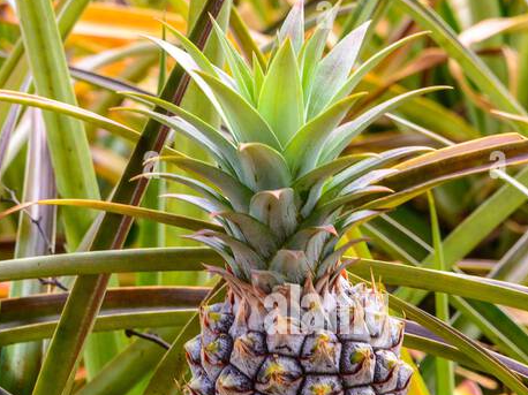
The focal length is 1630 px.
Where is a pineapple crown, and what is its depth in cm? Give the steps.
Pixel: (280, 152)
Edges: (274, 287), (298, 2)
Apparent size = √((298 − 274)² + (287 − 2)²) = 286 px
Physical size ≈ 14.3 cm
Distance from the camera = focal length × physical size ÷ apparent size = 1630 × 14.3 ÷ 286 = 81.5 cm
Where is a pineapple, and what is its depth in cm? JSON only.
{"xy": [294, 302], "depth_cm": 80.9}
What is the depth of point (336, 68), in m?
0.841
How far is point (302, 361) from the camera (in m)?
0.797
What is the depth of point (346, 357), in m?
0.803
